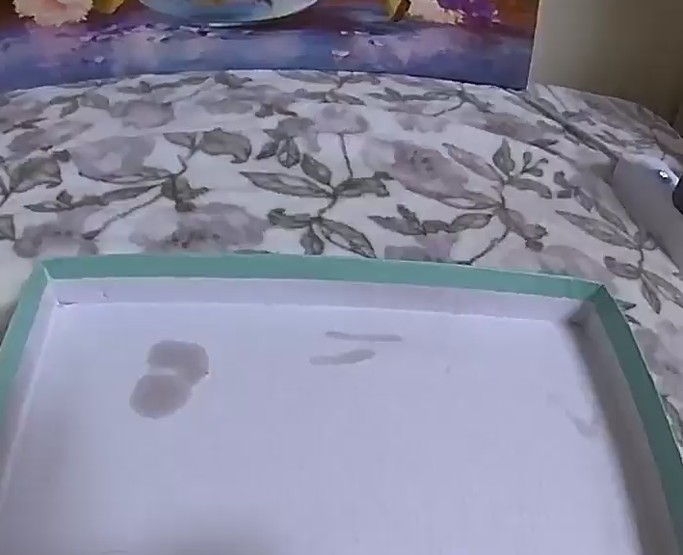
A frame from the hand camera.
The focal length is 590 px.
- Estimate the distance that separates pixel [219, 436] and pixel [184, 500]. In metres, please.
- 0.032 metres.
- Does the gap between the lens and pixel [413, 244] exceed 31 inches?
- Nope.
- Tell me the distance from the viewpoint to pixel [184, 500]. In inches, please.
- 8.2 inches.
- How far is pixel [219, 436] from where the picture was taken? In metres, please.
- 0.233 metres.
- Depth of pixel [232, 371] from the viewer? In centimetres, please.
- 25.9 centimetres.
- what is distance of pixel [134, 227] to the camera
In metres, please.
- 0.335 metres.
